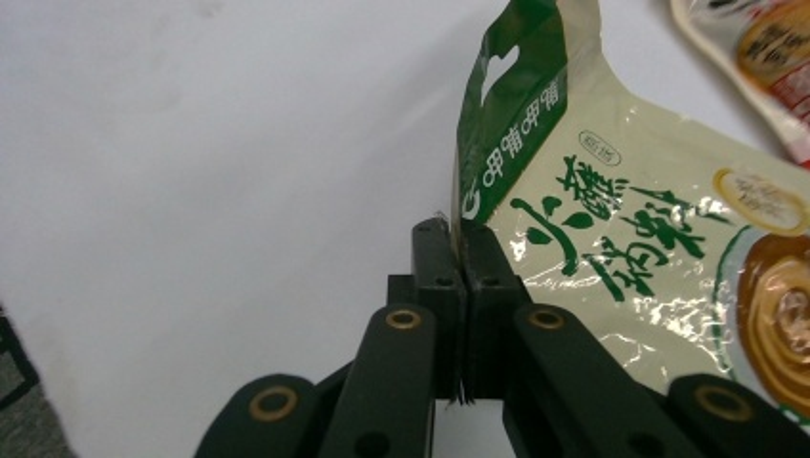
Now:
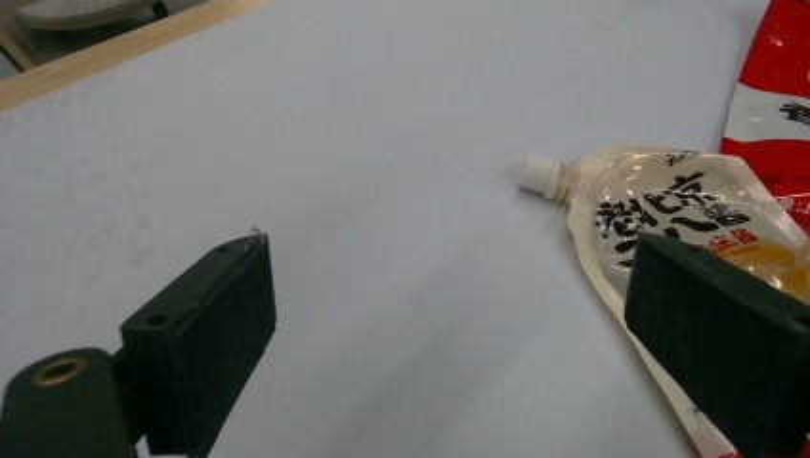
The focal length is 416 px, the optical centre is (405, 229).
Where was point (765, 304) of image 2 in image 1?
on the gripper
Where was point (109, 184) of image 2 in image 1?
out of view
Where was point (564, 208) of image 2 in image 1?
out of view
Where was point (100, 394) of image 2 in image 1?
on the gripper
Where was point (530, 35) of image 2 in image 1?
out of view
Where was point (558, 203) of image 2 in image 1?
out of view
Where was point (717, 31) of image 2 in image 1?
out of view
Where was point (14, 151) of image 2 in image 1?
out of view
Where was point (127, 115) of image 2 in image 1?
out of view
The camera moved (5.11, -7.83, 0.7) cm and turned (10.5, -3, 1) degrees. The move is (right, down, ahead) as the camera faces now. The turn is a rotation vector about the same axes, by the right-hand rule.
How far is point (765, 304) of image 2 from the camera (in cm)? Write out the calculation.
In image 1: it moves with the camera, so can't triangulate
Estimated depth ≈ 6.5 cm
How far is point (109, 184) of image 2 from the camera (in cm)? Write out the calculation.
In image 1: out of view, so can't triangulate
Estimated depth ≈ 23.6 cm
